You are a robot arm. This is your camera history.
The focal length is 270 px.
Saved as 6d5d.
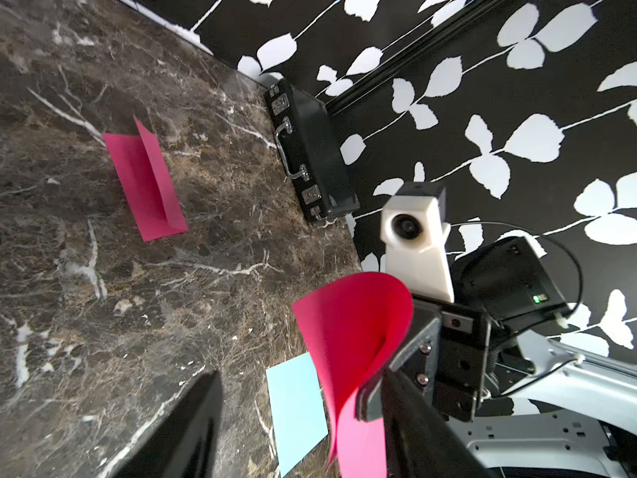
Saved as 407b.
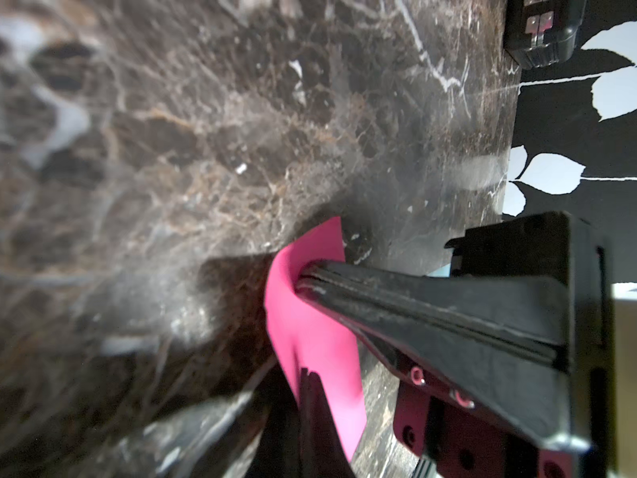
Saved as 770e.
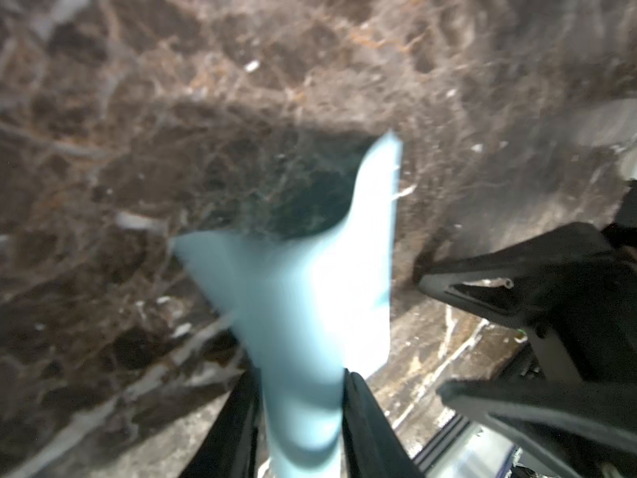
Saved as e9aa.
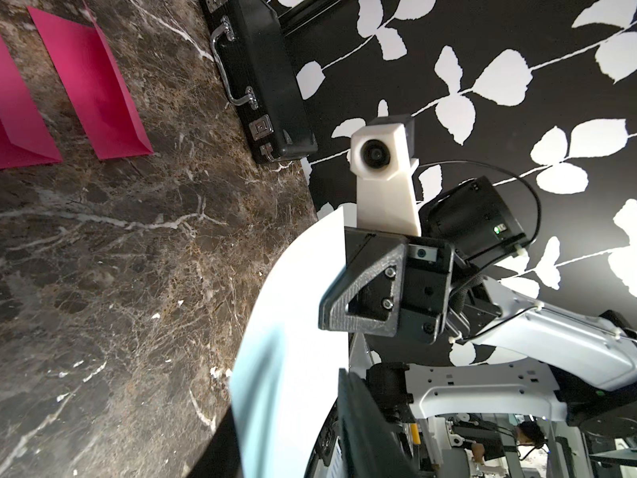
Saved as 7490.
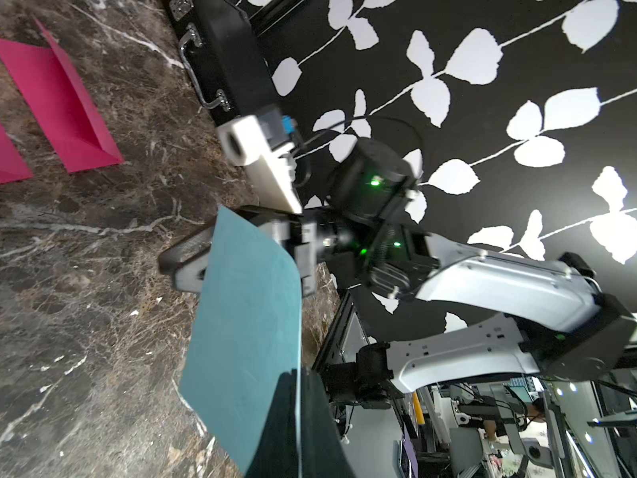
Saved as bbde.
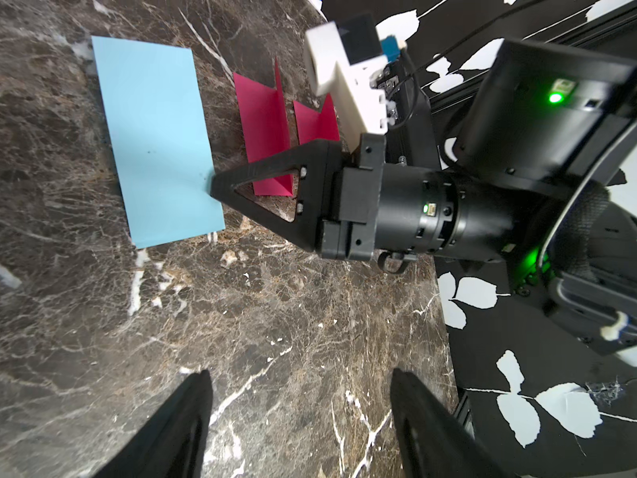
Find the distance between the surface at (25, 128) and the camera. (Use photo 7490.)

21.4 cm

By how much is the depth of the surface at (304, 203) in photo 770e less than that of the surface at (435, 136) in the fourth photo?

55.8 cm

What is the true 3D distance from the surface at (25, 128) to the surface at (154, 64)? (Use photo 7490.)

21.5 cm

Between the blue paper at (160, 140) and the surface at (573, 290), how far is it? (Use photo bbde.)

24.7 cm

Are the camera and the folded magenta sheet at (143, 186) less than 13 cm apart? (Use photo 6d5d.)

no

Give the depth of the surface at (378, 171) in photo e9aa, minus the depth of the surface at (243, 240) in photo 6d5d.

-22.3 cm

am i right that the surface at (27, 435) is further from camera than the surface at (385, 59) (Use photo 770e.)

no

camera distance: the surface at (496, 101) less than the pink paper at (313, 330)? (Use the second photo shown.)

no

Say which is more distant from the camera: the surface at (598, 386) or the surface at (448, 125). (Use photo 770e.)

the surface at (448, 125)

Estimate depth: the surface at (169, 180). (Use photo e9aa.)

28.4 cm

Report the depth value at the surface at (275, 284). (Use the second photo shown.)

8.4 cm

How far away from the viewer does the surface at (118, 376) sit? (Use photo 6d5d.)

22.3 cm

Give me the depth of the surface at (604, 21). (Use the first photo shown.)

56.7 cm

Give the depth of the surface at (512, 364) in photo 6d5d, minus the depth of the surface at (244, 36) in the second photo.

20.2 cm

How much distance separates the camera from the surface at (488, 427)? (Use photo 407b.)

9.7 cm

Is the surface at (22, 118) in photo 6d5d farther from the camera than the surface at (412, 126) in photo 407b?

yes

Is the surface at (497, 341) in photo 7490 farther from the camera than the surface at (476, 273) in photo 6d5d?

yes

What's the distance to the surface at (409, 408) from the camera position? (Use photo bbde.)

8.7 cm

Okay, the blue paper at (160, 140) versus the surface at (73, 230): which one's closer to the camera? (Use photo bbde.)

the surface at (73, 230)

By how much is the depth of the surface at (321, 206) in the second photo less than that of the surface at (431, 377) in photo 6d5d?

7.5 cm

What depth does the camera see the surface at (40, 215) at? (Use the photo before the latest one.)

20.8 cm

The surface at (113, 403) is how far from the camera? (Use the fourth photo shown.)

19.4 cm

